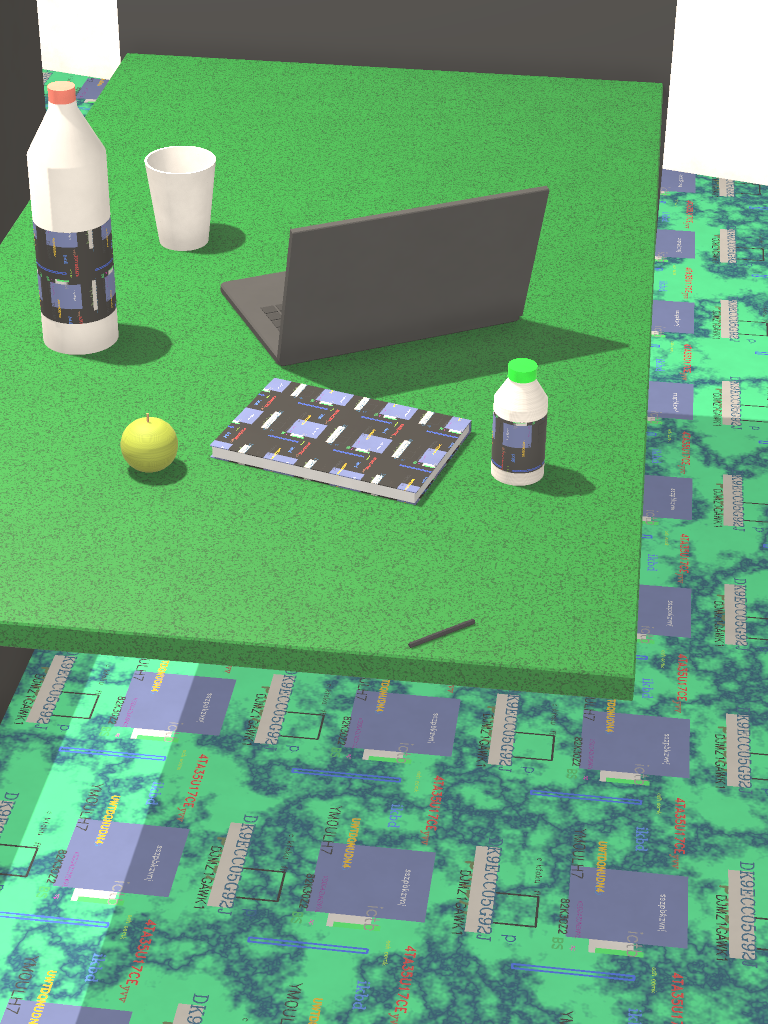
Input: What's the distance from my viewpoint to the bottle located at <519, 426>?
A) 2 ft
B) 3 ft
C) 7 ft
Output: C)
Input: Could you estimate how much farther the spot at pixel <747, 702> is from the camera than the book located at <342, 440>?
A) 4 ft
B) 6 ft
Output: A)
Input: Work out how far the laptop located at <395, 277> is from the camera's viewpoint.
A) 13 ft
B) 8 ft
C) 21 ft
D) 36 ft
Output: B)
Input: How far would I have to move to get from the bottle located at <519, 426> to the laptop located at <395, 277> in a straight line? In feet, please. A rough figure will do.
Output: 1 ft
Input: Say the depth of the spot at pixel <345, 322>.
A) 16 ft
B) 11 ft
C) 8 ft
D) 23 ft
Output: C)
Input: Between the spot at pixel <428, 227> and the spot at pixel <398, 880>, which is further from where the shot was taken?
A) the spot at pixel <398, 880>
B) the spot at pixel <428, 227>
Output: A)
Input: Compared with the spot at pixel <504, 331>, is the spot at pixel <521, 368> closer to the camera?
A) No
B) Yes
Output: B)
